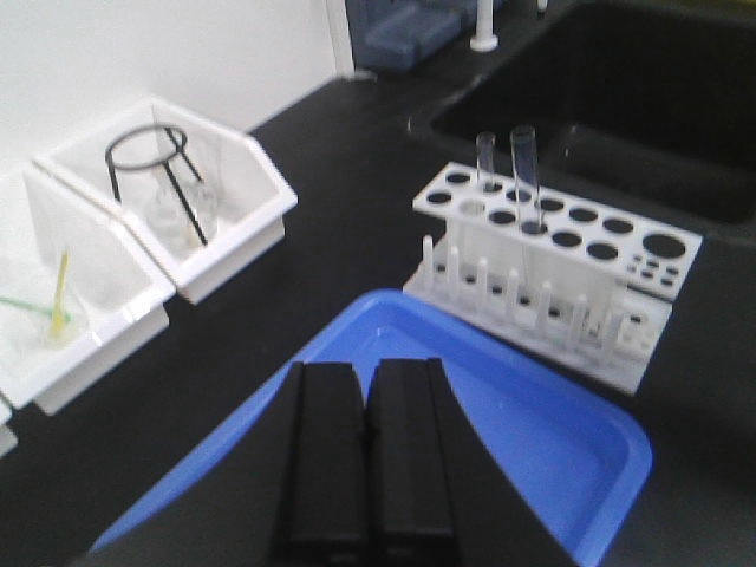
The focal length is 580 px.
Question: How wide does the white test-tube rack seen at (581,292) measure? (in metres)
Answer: 0.135 metres

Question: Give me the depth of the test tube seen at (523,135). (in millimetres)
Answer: 436 millimetres

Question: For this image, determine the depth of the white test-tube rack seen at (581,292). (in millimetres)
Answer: 460 millimetres

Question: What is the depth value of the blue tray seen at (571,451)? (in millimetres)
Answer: 432 millimetres

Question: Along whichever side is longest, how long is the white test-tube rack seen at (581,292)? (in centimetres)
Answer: 24.1 centimetres

